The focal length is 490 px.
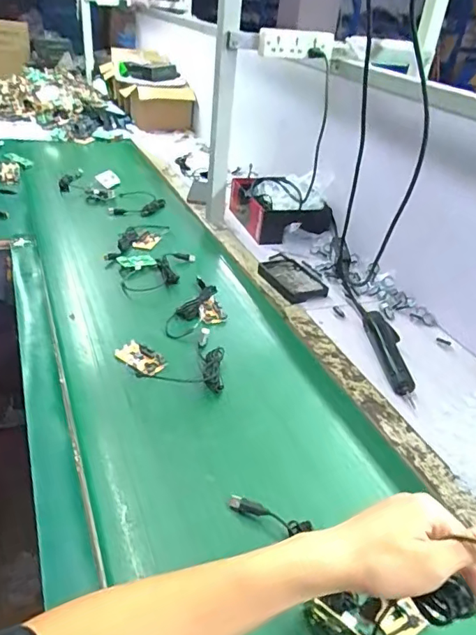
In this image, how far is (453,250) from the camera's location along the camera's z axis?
1005 millimetres

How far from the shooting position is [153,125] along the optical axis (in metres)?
2.303

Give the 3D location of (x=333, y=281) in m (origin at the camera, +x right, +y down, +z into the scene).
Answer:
(0.214, -0.081, 1.103)

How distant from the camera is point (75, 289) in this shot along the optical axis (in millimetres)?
980

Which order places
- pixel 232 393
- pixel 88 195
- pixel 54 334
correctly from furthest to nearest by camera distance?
1. pixel 88 195
2. pixel 54 334
3. pixel 232 393

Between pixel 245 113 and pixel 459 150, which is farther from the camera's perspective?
pixel 245 113

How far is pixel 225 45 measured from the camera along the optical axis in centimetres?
113.2

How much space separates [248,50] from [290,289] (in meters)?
0.569

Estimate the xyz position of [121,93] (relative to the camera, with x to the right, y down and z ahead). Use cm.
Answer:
(-53.3, -102.0, 223.8)

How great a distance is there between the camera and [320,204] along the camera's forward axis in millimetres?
1289

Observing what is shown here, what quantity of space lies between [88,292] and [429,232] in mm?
709

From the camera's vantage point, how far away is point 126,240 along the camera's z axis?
1173 millimetres

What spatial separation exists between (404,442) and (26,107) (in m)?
2.239

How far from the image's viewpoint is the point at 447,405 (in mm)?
785

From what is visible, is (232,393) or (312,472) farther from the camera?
(232,393)

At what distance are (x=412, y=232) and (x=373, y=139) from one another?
0.215m

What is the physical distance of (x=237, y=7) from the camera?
110.1cm

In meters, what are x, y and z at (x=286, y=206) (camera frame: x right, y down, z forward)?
(0.128, -0.291, 1.292)

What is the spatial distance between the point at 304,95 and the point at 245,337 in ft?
2.464

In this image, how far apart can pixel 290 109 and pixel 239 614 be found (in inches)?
49.29

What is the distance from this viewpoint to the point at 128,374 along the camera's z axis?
774 mm

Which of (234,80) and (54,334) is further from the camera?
(234,80)

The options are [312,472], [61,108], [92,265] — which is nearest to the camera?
[312,472]
